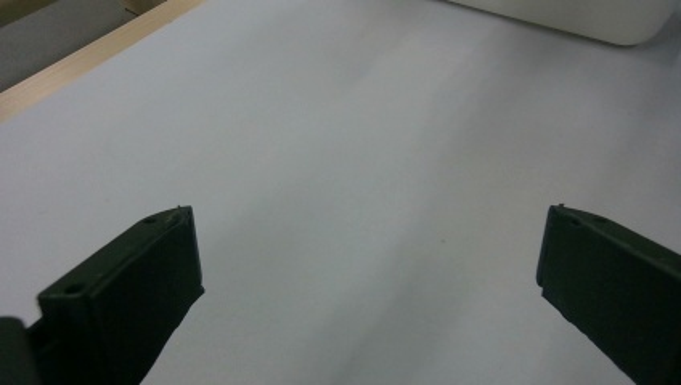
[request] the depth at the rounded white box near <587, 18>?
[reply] 26.3cm
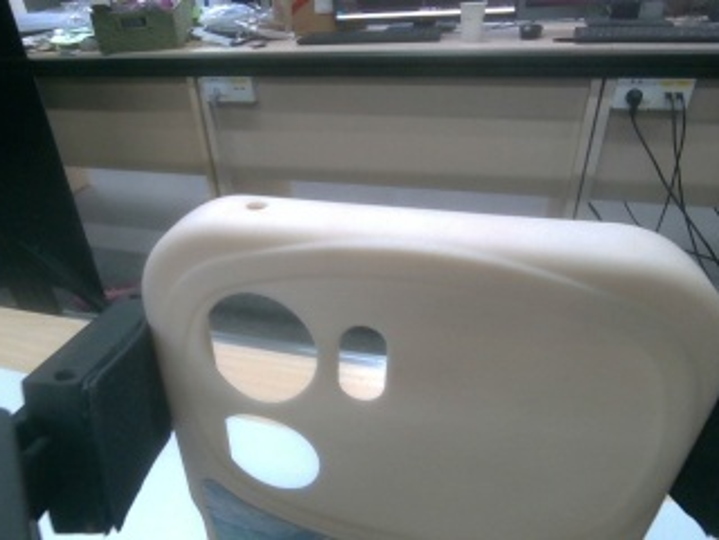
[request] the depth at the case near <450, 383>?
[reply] 7.2cm
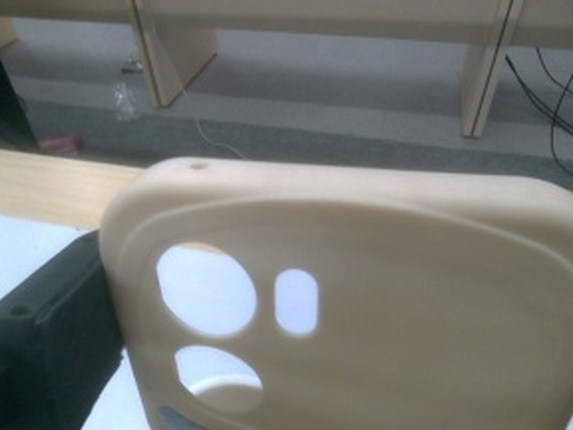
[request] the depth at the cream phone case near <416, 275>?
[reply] 6.7cm
